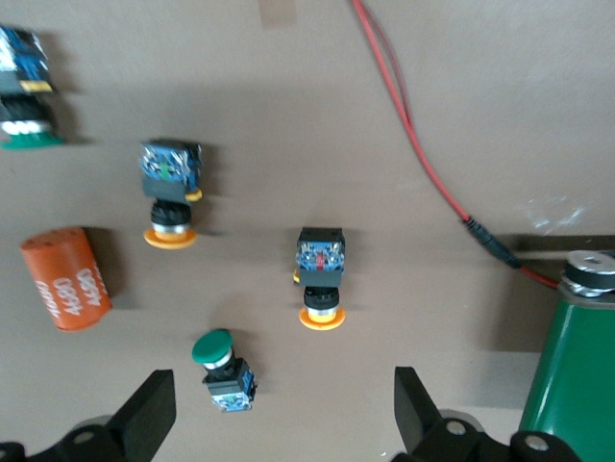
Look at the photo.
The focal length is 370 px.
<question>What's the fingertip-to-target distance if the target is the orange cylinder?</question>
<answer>The orange cylinder is 23.5 centimeters away.</answer>
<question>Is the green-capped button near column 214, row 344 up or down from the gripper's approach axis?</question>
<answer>It's down in the gripper's frame.</answer>
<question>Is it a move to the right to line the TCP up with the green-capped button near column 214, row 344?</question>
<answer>No</answer>
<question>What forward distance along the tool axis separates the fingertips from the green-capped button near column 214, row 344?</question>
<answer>Approximately 17.0 centimeters.</answer>
